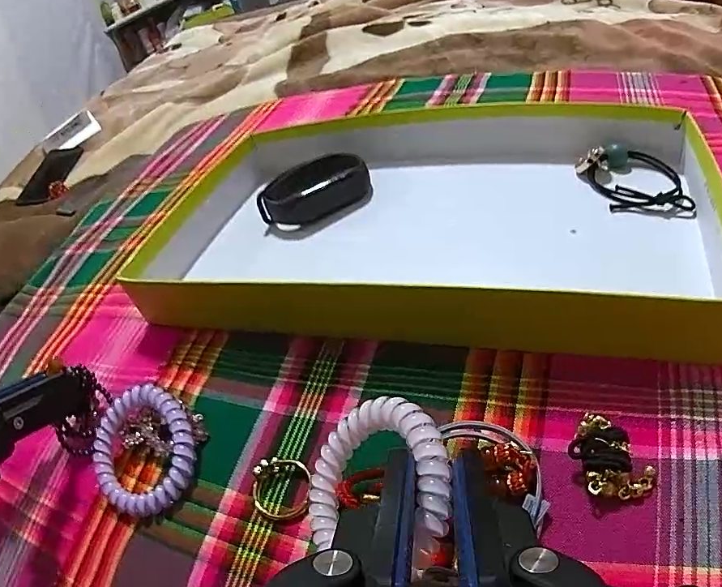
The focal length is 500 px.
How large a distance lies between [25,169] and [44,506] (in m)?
0.849

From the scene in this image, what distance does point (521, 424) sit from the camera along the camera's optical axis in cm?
15.7

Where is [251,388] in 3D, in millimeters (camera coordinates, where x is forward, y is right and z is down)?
(205, -47, 39)

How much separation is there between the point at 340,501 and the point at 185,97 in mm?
826

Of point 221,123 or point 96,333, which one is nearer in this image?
point 96,333

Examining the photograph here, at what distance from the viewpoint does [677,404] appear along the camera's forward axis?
5.53 inches

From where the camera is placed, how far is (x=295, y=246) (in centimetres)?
27.1

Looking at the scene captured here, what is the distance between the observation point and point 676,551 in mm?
108

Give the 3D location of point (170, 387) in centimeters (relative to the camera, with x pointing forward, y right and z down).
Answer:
(22.2, -9.1, 4.2)

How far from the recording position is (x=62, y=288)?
339mm

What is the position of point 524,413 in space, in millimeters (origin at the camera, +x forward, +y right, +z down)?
(159, 55, 41)

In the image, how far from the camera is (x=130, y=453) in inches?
7.80

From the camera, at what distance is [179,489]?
17.3 centimetres

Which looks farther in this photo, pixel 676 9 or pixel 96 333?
pixel 676 9

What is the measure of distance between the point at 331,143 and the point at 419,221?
0.339 feet

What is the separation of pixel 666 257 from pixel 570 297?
7.6cm

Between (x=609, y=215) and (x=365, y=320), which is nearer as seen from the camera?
(x=365, y=320)

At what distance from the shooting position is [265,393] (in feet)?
0.659

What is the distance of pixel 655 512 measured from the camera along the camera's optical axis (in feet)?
0.391

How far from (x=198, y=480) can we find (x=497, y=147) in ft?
0.784

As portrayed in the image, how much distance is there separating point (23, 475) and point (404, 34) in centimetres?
78.1

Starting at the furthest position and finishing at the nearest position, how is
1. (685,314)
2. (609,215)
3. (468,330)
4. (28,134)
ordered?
(28,134) > (609,215) > (468,330) > (685,314)

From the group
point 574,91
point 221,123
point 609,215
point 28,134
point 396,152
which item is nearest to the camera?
point 609,215
